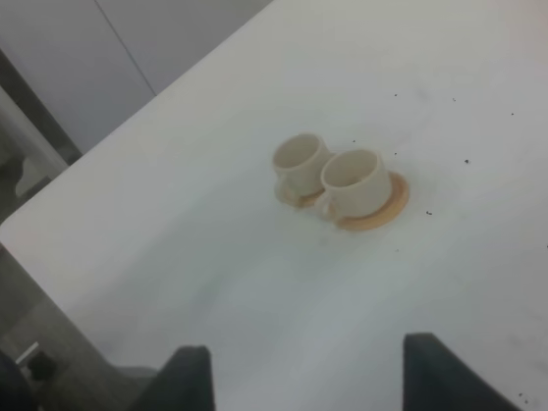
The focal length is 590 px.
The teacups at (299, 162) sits 57.2 cm from the camera.
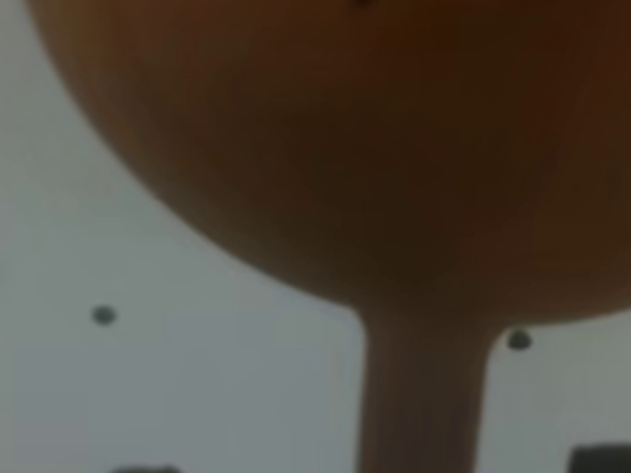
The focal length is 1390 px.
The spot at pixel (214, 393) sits 19.7 cm from the camera.
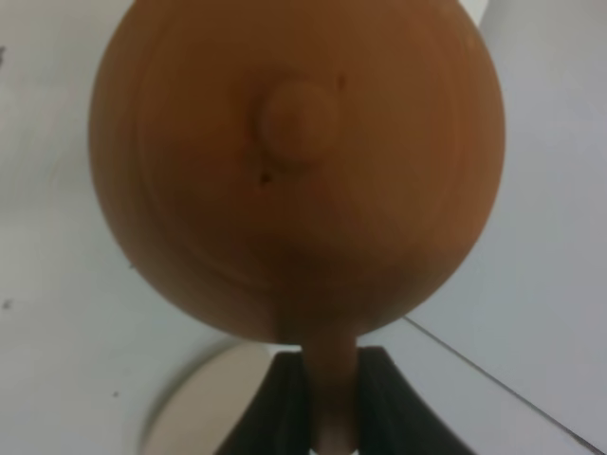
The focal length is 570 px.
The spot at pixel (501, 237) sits 48.4 cm from the camera.
